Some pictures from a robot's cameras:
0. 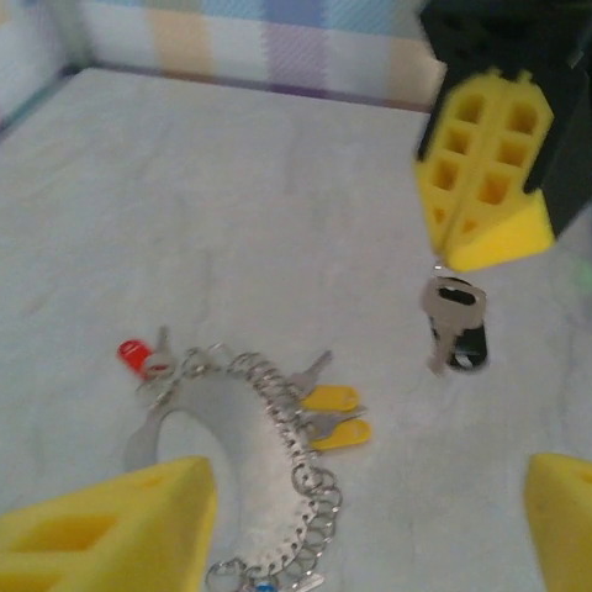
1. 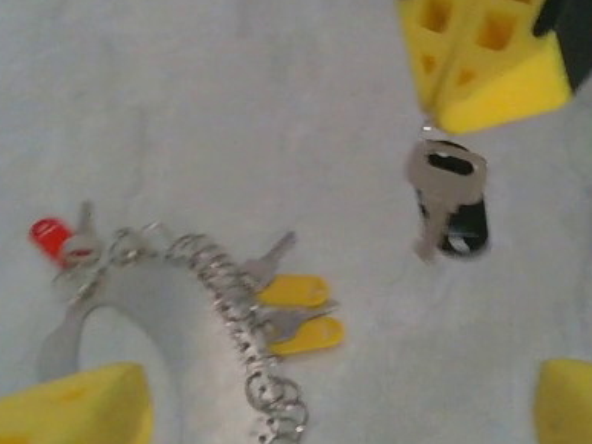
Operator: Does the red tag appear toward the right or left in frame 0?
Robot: left
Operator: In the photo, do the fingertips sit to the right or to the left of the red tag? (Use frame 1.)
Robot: right
